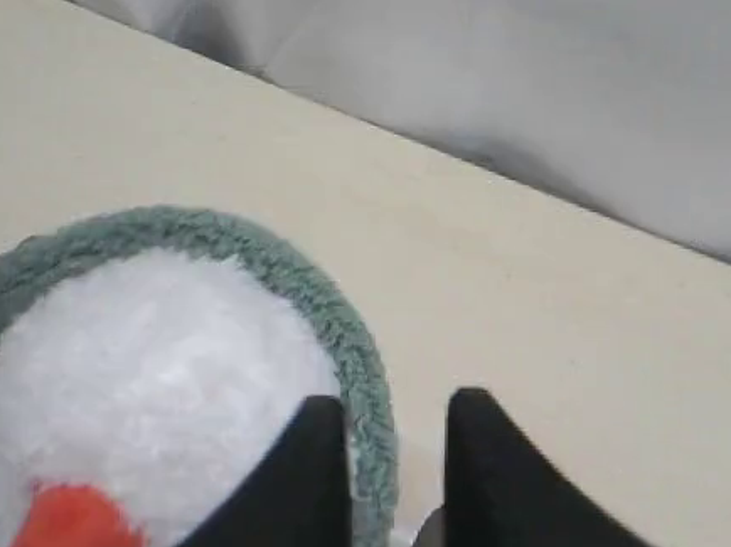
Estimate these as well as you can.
the spot at pixel (58, 51) distance from viewpoint: 482mm.
the spot at pixel (223, 34) depth estimate: 480mm.
camera range to the spot at pixel (453, 132): 465mm.
sensor-to-spot at pixel (364, 37) distance: 429mm.
distance to the spot at pixel (300, 191) minus distance to the spot at pixel (667, 34): 93mm.
